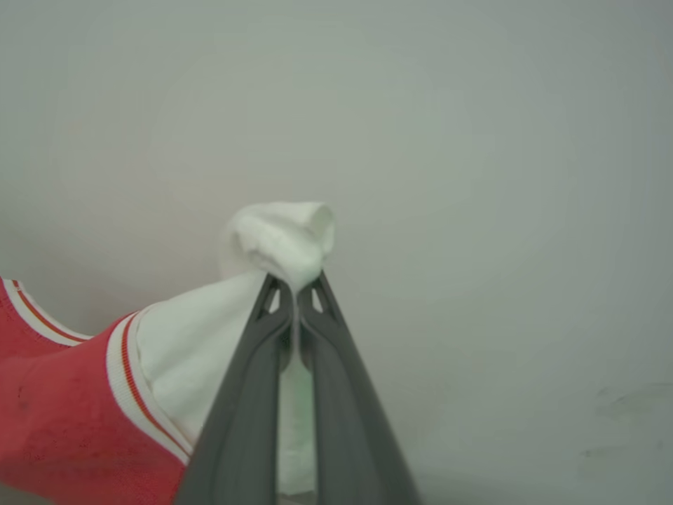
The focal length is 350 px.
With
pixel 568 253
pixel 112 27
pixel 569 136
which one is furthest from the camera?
pixel 568 253

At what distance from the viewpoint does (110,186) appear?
0.297 m

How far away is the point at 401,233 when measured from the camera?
32.4 cm

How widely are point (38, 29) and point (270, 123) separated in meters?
0.202

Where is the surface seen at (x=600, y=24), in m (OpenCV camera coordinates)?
(0.184, -0.160, 0.251)

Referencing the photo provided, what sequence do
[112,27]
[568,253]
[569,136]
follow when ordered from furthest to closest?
[568,253]
[569,136]
[112,27]

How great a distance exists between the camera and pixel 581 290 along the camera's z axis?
33.5 centimetres

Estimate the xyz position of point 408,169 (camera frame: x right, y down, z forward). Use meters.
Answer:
(0.059, -0.070, 0.297)

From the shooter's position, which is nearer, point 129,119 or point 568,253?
point 129,119

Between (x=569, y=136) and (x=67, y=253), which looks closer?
(x=569, y=136)

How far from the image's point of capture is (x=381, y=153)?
0.290m

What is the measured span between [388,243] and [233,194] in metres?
0.151

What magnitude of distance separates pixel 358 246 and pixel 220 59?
197mm

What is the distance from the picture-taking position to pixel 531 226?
32.1 centimetres

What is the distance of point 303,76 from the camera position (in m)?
0.261

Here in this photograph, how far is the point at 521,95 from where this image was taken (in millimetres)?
272

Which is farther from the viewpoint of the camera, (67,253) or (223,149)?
(67,253)

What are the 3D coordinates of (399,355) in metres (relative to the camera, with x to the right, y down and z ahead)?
(0.065, 0.107, 0.370)

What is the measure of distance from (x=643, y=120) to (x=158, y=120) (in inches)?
15.19

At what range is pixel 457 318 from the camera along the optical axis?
0.349m

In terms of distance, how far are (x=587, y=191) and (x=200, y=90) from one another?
1.086 feet

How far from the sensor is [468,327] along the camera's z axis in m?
0.349

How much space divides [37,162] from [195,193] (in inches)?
6.15
